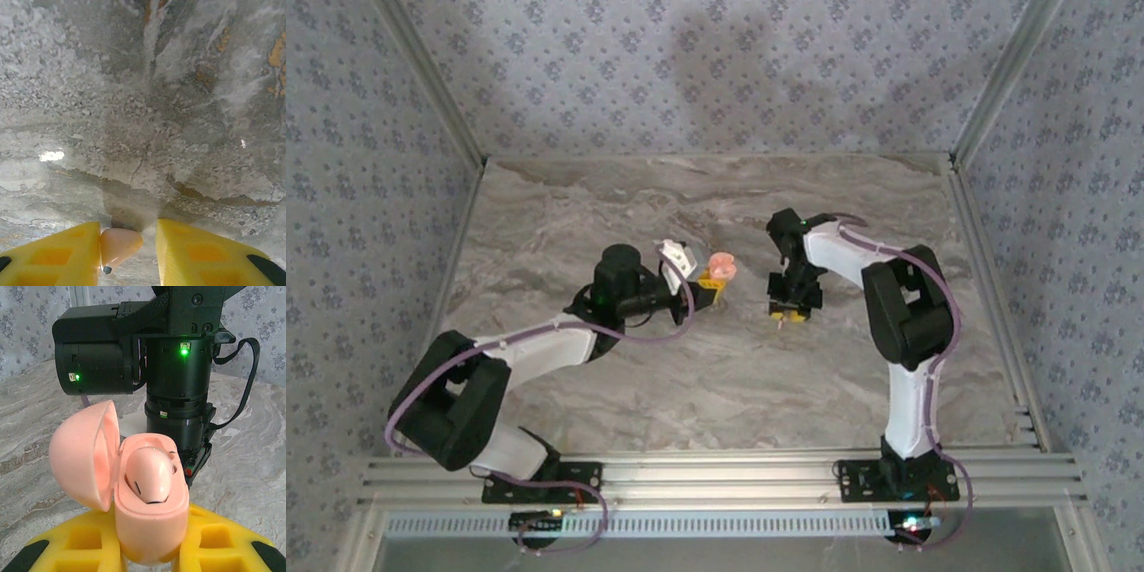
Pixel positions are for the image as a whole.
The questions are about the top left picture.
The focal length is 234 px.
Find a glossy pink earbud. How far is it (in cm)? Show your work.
Pixel: (119, 246)
Edges: (101, 256), (133, 230)
Span in pixels = sqrt((133 - 101)^2 + (256 - 230)^2) = 41 px
True span ≈ 1.6 cm
Depth = focal length * true span / span in pixels = 234 * 1.6 / 41 = 9.1 cm
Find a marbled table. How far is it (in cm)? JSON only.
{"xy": [114, 89], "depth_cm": 6.5}
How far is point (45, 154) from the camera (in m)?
0.080
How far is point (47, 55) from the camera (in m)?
0.062
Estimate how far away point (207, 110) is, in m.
0.065
